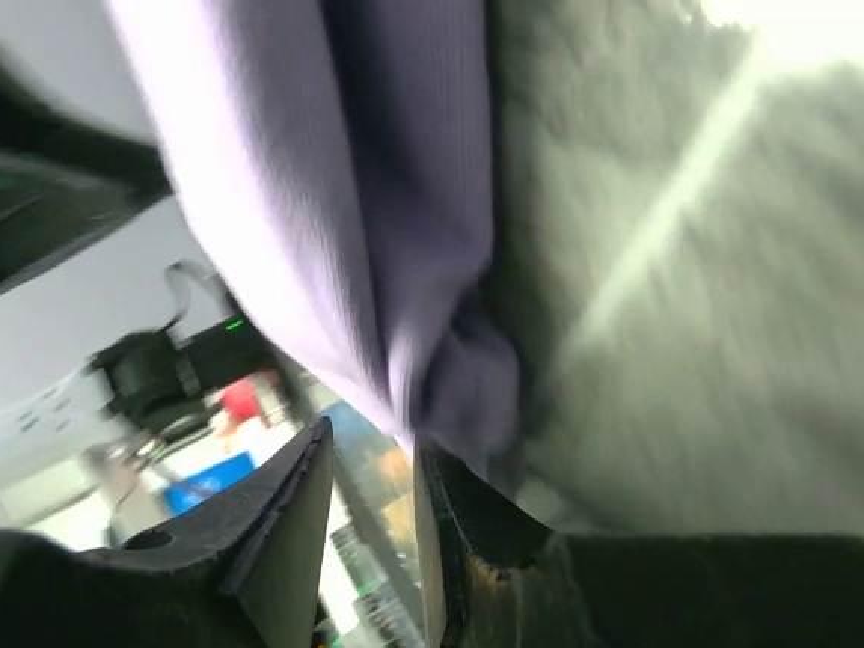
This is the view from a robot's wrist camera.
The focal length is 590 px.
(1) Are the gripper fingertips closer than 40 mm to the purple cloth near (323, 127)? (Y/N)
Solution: N
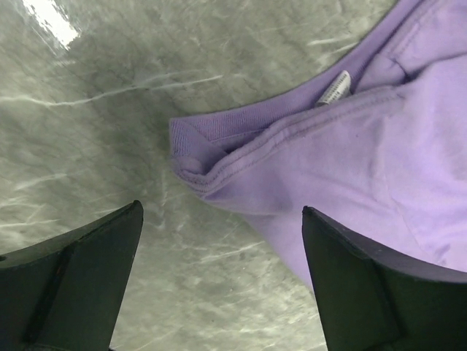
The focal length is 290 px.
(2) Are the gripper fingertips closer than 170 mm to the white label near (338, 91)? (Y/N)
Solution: Y
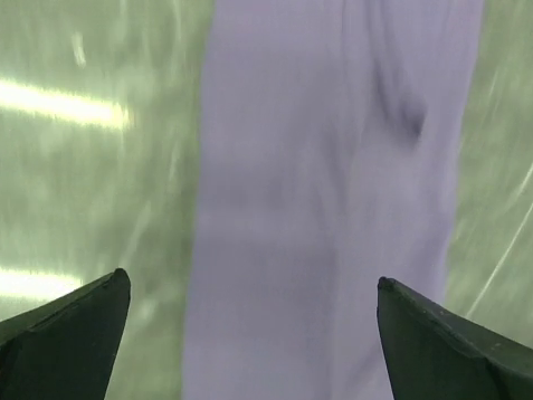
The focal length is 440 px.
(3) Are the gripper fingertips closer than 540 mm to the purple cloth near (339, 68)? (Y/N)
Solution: Y
